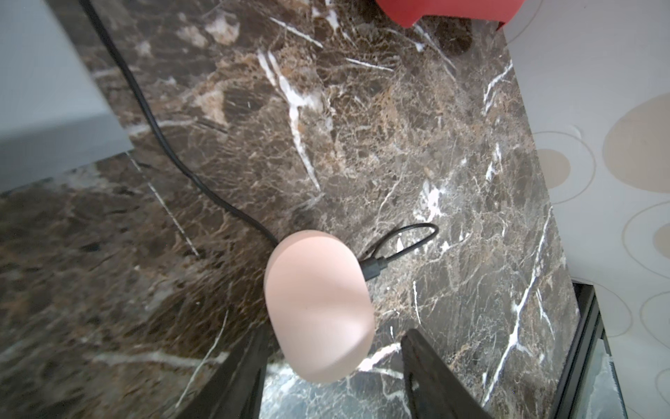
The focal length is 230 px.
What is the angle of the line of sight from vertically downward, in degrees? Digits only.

31

